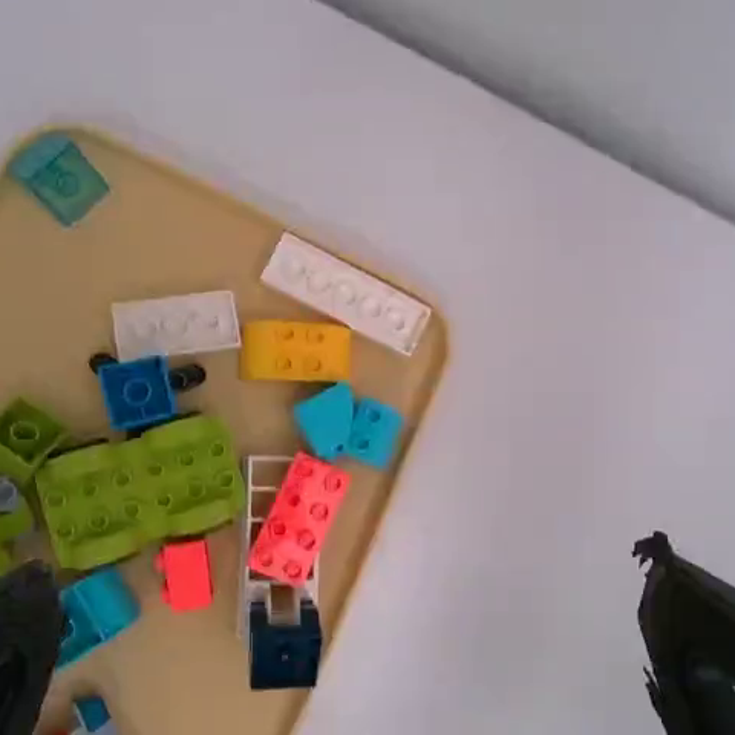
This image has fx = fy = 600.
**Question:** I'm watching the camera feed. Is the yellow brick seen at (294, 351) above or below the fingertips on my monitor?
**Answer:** above

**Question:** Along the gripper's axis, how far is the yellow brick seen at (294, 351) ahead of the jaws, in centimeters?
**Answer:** 22.8 cm

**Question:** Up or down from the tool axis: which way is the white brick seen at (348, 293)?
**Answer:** down

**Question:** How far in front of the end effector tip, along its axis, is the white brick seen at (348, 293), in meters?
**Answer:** 0.257 m

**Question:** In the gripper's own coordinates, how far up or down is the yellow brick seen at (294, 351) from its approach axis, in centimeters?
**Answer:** 6.0 cm down

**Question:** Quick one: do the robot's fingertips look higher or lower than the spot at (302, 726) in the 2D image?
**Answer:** higher

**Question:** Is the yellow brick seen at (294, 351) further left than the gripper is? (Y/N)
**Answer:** Y

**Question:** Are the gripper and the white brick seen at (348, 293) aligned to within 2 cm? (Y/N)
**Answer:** N

